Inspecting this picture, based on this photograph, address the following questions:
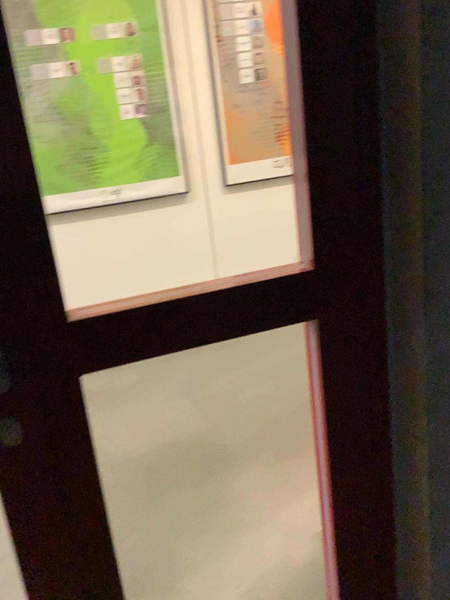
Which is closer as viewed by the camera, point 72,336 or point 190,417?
point 72,336

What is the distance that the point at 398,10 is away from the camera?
2.94ft

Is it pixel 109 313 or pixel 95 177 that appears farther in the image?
pixel 95 177

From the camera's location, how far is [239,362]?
3.37m

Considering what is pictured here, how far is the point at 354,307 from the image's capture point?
1.07 m

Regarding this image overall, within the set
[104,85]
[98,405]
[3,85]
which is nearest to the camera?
[3,85]

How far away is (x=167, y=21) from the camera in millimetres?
3371

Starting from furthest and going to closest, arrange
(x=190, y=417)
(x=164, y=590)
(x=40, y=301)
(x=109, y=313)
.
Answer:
(x=190, y=417), (x=164, y=590), (x=109, y=313), (x=40, y=301)

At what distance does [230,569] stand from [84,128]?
2433 millimetres

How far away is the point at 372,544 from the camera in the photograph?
123cm

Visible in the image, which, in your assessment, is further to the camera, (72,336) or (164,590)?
(164,590)

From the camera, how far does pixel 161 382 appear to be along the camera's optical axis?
10.5 feet

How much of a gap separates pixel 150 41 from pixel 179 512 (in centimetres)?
249

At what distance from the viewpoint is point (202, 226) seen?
149 inches

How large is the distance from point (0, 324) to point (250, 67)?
3.08m

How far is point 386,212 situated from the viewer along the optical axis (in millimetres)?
1015

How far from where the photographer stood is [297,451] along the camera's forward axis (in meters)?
2.55

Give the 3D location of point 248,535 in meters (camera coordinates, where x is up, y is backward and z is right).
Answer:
(-0.78, -2.07, 0.08)

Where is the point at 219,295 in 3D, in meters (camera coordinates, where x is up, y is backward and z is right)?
(0.01, -1.00, -0.01)

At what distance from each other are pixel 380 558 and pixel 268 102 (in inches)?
118

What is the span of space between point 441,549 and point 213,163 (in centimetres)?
284

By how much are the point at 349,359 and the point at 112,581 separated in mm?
573

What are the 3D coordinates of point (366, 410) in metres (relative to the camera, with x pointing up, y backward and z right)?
(-0.21, -1.15, 0.26)
